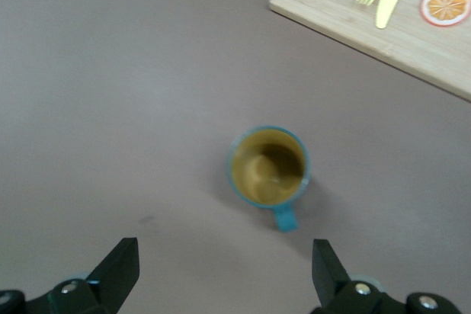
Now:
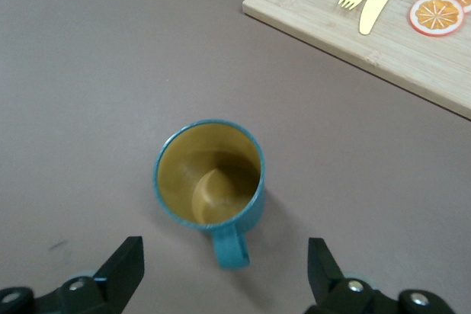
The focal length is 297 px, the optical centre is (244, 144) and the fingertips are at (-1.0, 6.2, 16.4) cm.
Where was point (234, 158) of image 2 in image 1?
[277, 147]
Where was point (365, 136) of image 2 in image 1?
[382, 120]
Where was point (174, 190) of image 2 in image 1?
[237, 178]
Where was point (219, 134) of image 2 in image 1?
[269, 134]
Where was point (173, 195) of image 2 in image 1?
[238, 181]
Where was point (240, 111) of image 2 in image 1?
[276, 103]
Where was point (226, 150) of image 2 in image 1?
[272, 142]
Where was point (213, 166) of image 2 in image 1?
[260, 153]
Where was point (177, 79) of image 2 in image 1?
[220, 77]
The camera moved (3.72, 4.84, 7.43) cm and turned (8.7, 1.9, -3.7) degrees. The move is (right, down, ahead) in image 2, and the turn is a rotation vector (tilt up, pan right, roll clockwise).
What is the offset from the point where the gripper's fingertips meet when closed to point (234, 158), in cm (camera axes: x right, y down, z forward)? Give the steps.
In image 1: (277, 147)
Lens distortion: small
Corrected for the turn = (277, 147) rotated by (-8.7, -1.9, 3.7) degrees = (266, 194)
Disparity in y = 194 - 158 = 36 px
Pixels from centre = 194 - 144 = 50 px
Depth = (focal length × move down - pixels from centre × move ahead) / disparity = (297 × 4.84 - 50 × 7.43) / 36 = (1437.48 - 371.5) / 36 = 1065.98 / 36 = 29.6 cm
Right of the camera = (x - centre x) × depth / focal length = (234 - 244) × 29.6 / 297 = -1.0 cm
Down from the camera = (y - centre y) × depth / focal length = (158 - 144) × 29.6 / 297 = 1.4 cm
From the fingertips = (right, down, depth) - fingertips = (-1.0, 1.4, 29.6) - (-1.0, 6.2, 16.4) = (0.0, -4.8, 13.2) cm
Between the fingers? no
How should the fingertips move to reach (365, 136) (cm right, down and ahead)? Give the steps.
In image 1: (382, 120)
Lens distortion: small
Corrected for the turn = (382, 120) rotated by (-8.7, -1.9, 3.7) degrees = (370, 174)
Disparity in y = 174 - 136 = 38 px
Pixels from centre = 174 - 144 = 30 px
Depth = (focal length × move down - pixels from centre × move ahead) / disparity = (297 × 4.84 - 30 × 7.43) / 38 = (1437.48 - 222.9) / 38 = 1214.58 / 38 = 32.0 cm
Right of the camera = (x - centre x) × depth / focal length = (365 - 244) × 32.0 / 297 = 13.0 cm
Down from the camera = (y - centre y) × depth / focal length = (136 - 144) × 32.0 / 297 = -0.9 cm
From the fingertips = (right, down, depth) - fingertips = (13.0, -0.9, 32.0) - (-1.0, 6.2, 16.4) = (14.0, -7.1, 15.6) cm
Between the fingers? no
